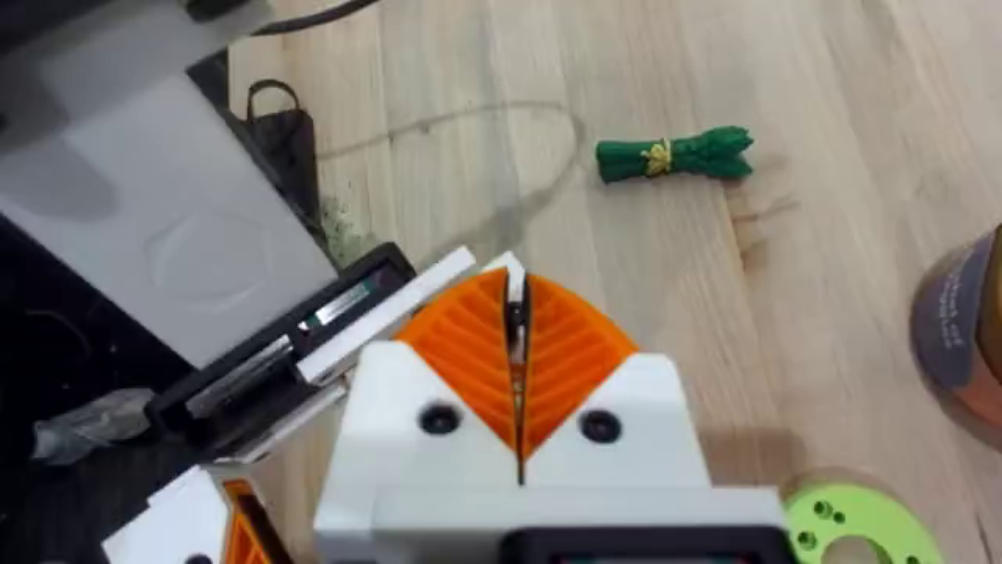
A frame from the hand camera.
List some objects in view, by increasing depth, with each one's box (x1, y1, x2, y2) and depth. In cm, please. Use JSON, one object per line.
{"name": "lime green plastic disc", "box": [786, 483, 944, 564], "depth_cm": 32.0}
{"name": "green vegetable bundle toy", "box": [597, 127, 753, 183], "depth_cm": 37.5}

